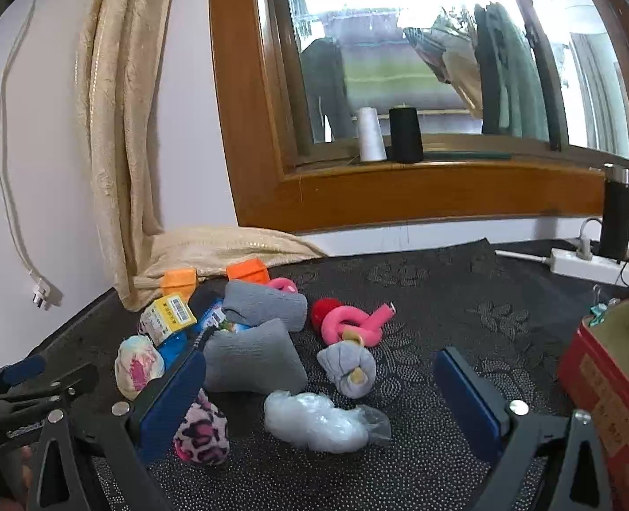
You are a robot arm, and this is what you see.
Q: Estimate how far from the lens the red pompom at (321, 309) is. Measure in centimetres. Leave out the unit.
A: 28.1
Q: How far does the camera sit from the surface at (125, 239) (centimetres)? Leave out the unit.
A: 42.4
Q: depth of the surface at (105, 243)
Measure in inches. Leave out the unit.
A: 14.2
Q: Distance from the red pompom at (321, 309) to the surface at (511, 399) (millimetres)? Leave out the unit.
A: 207
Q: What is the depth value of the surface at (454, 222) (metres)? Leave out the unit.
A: 0.479
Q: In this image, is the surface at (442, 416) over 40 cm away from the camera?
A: No
